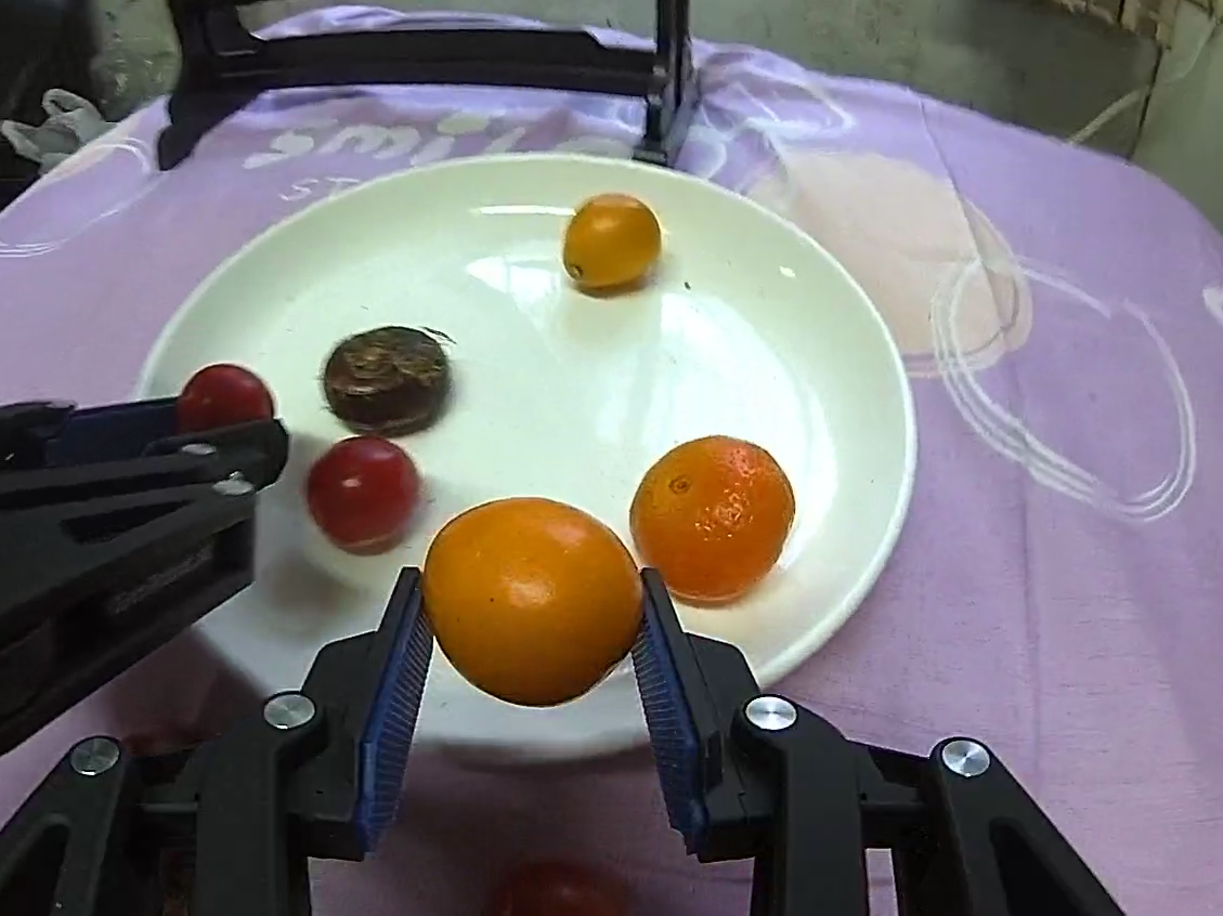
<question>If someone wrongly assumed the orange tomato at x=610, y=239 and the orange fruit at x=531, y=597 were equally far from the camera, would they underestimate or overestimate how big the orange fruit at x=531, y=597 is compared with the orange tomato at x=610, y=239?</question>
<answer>Overestimate.</answer>
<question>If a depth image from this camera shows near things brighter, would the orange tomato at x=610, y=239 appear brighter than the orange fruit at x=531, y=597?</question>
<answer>No.</answer>
